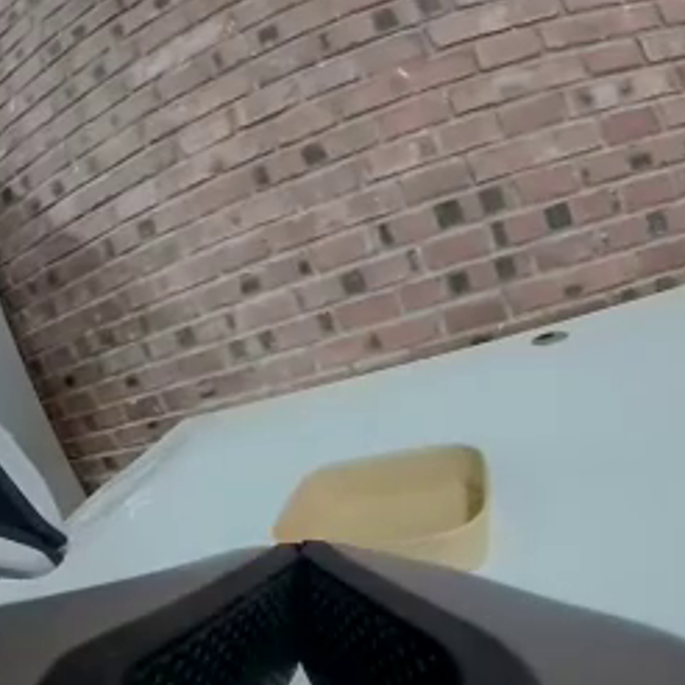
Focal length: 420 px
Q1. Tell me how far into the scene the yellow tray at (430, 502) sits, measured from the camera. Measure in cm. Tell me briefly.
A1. The camera is 34.9 cm from the yellow tray at (430, 502).

